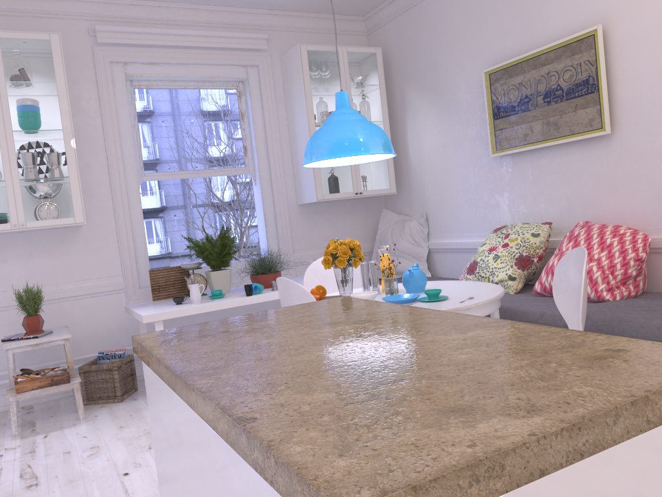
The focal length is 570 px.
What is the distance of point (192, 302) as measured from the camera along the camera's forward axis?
386cm

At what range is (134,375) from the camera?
4.14 meters

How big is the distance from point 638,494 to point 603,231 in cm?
284

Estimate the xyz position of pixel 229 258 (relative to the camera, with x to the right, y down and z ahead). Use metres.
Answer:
(-0.74, 0.07, 4.19)

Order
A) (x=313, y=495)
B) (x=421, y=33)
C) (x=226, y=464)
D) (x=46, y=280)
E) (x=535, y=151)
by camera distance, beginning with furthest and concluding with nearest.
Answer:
(x=421, y=33)
(x=46, y=280)
(x=535, y=151)
(x=226, y=464)
(x=313, y=495)

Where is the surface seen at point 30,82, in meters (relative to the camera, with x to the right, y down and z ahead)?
(-2.00, -1.10, 3.82)

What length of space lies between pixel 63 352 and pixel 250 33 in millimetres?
2946

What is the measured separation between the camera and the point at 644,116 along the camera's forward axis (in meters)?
3.20

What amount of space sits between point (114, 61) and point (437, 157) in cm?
269

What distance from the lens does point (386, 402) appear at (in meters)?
0.77

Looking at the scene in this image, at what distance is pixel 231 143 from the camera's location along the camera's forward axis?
5030 mm

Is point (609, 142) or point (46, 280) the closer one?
point (609, 142)

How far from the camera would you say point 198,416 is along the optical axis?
0.95 meters

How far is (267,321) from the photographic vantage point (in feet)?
4.99

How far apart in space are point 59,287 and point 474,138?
3323 millimetres

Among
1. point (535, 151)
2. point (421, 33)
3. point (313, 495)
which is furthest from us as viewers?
point (421, 33)

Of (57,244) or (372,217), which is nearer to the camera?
(57,244)

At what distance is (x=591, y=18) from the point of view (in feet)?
11.2

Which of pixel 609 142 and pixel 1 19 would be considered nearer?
pixel 609 142

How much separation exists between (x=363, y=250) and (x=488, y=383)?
4655 mm

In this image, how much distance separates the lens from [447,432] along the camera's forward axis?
649 millimetres

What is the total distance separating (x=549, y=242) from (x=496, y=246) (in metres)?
0.38

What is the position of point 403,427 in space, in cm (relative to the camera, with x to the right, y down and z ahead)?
(9, 21, 68)
